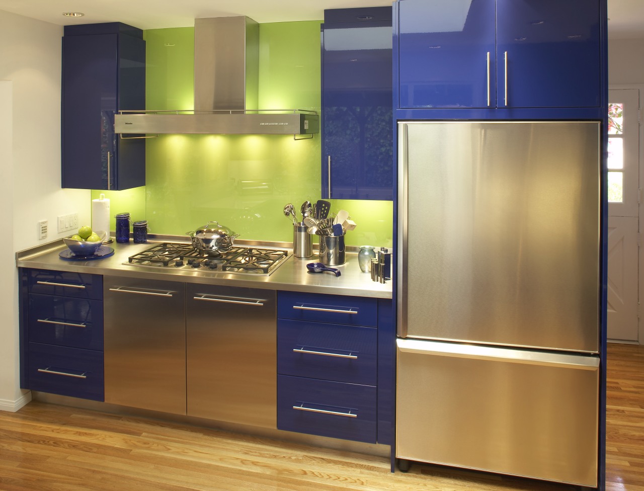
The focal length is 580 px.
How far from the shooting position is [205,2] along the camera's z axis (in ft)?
9.91

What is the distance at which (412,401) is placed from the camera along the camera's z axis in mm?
2732

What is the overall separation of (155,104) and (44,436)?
2.09 meters

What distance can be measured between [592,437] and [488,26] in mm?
1875

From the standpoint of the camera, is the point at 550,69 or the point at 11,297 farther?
the point at 11,297

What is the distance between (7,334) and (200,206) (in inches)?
53.6

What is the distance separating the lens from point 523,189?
2.52 meters

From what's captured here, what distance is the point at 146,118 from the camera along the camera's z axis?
3223 millimetres

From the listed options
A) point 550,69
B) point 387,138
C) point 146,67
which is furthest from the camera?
point 146,67

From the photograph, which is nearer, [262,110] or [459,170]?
[459,170]

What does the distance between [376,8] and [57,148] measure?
209cm

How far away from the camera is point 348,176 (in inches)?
126

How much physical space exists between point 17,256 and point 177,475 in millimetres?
1559

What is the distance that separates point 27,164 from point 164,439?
1.75m

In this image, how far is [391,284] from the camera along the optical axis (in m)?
2.88

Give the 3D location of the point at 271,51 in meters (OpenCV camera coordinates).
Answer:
(-0.31, -1.18, 3.49)

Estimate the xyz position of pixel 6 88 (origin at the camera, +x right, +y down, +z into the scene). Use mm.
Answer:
(-1735, -864, 3164)

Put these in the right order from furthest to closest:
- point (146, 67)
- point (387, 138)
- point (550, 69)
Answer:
1. point (146, 67)
2. point (387, 138)
3. point (550, 69)

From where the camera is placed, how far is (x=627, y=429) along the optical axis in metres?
3.23

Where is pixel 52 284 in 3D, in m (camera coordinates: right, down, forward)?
(-1.54, 0.22, 3.29)

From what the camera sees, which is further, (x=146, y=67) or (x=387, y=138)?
(x=146, y=67)

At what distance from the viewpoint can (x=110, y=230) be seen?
12.9 ft

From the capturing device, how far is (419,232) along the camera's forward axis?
264cm
